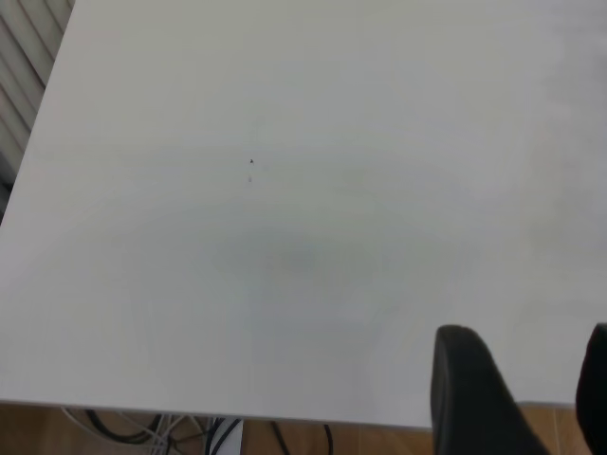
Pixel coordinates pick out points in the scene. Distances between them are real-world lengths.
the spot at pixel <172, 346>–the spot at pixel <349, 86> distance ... 32 cm
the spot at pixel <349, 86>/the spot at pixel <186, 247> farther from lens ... the spot at pixel <349, 86>
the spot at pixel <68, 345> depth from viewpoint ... 49 cm
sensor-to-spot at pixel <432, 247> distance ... 52 cm
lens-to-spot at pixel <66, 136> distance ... 58 cm
